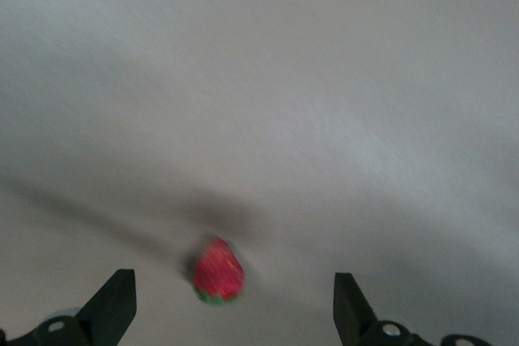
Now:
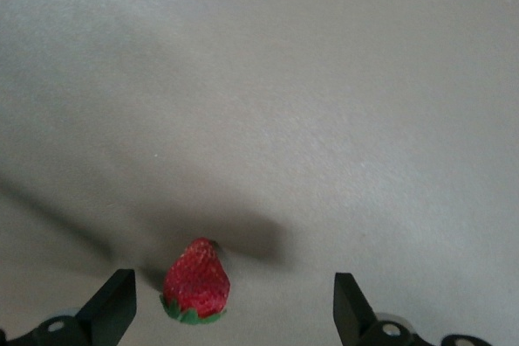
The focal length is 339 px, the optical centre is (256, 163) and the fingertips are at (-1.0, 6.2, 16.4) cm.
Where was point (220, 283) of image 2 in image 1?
[237, 274]
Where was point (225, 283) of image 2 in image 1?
[240, 274]
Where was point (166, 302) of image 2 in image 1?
[198, 291]
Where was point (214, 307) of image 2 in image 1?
[234, 293]
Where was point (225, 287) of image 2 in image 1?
[241, 276]
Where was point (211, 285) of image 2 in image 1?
[230, 276]
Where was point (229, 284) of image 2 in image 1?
[244, 273]
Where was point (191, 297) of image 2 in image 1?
[216, 287]
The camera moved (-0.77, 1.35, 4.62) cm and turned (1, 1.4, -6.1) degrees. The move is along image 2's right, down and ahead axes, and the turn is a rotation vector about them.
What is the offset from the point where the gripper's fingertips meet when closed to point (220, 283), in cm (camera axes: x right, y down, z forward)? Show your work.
Same point in image 1: (237, 274)
Lens distortion: small
With the camera's turn undone = (237, 274) rotated by (-1, -1.4, 6.1) degrees = (216, 278)
Parallax in y = 278 - 283 = -5 px, too small to triangulate
Estimated depth ≈ 15.3 cm
Right of the camera = (x - centre x) · depth / focal length = (220 - 256) · 15.3 / 339 = -1.6 cm
Down from the camera = (y - centre y) · depth / focal length = (283 - 163) · 15.3 / 339 = 5.4 cm
Offset = (right, down, depth) - fingertips = (-1.6, 5.4, 15.3) - (-1.0, 6.2, 16.4) = (-0.6, -0.8, -1.1) cm
Would the fingertips close on that exact spot? yes
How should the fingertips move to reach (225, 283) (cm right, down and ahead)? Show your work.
Same point in image 1: (240, 274)
Lens distortion: small
With the camera's turn undone = (240, 274) rotated by (-1, -1.4, 6.1) degrees = (219, 278)
Parallax in x = 219 - 225 = -6 px, too small to triangulate
Estimated depth ≈ 15.6 cm
Right of the camera = (x - centre x) · depth / focal length = (225 - 256) · 15.6 / 339 = -1.4 cm
Down from the camera = (y - centre y) · depth / focal length = (283 - 163) · 15.6 / 339 = 5.5 cm
Offset = (right, down, depth) - fingertips = (-1.4, 5.5, 15.6) - (-1.0, 6.2, 16.4) = (-0.4, -0.7, -0.8) cm
Would the fingertips close on that exact spot? yes
